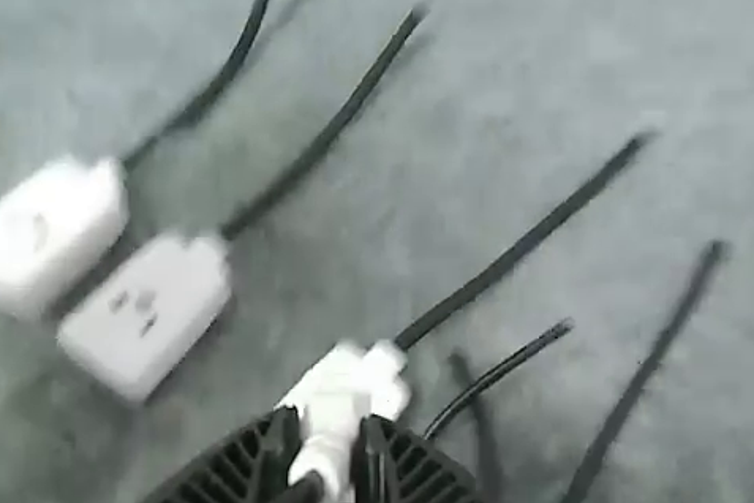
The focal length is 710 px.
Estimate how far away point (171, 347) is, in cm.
22.2
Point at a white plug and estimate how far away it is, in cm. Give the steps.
Pixel: (131, 331)
Opposite edges: (92, 372), (216, 235)
Span in the image = √((216 − 92)² + (372 − 235)²) = 185 px
Actual span ≈ 6.0 cm
Distance = focal length × actual span ÷ span in the image = 710 × 6.0 ÷ 185 = 23.0 cm
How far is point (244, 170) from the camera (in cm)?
26.7
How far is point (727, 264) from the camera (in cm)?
26.2
